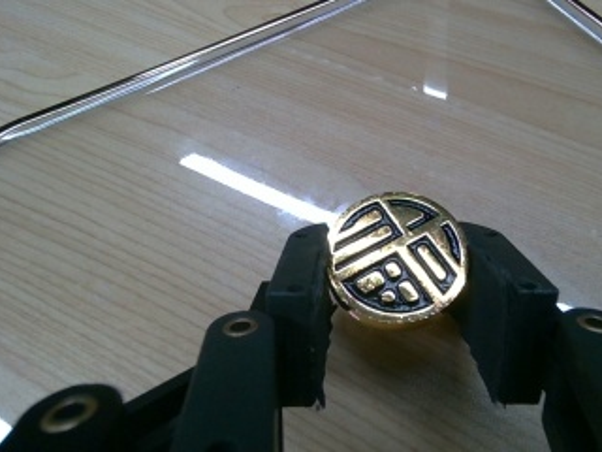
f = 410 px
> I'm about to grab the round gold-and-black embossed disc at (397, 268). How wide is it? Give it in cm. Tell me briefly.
The round gold-and-black embossed disc at (397, 268) is roughly 2.6 cm across.
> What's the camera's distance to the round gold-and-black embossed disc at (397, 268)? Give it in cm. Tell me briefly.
Measured from the camera, the round gold-and-black embossed disc at (397, 268) is 7.7 cm away.
